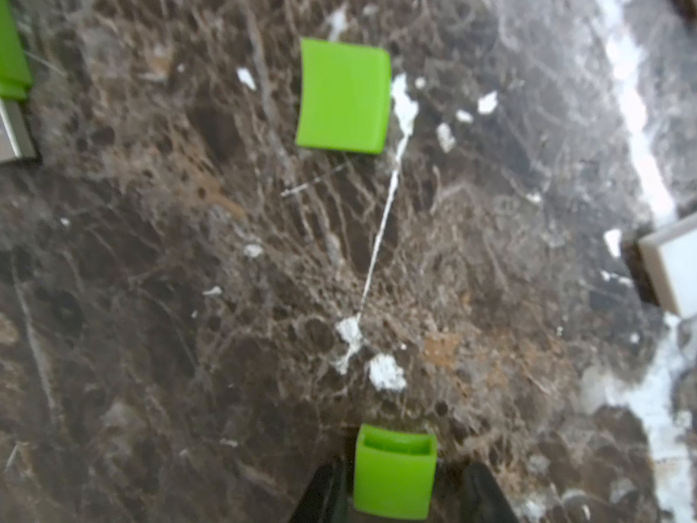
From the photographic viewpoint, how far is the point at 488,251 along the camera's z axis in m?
0.084

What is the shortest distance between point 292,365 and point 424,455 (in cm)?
3.6

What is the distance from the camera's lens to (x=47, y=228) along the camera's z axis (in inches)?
4.06

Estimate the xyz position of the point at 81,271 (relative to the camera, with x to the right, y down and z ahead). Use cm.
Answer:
(-6.3, 0.2, 10.4)

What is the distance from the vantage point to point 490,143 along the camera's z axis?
0.262 ft

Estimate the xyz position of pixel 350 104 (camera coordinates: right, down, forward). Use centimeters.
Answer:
(0.1, -2.8, 7.7)

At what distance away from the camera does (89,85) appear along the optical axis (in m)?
0.094

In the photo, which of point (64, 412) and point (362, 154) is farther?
point (64, 412)

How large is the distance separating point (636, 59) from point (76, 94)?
0.119 m

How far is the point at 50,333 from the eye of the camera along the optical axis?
10.9 centimetres

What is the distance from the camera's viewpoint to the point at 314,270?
0.303ft

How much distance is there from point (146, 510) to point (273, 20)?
4.69 inches

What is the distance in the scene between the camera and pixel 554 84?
7.5 cm

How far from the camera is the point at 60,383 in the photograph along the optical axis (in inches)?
4.36

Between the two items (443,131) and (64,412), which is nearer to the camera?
(443,131)

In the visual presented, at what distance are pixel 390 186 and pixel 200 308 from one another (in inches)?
2.08
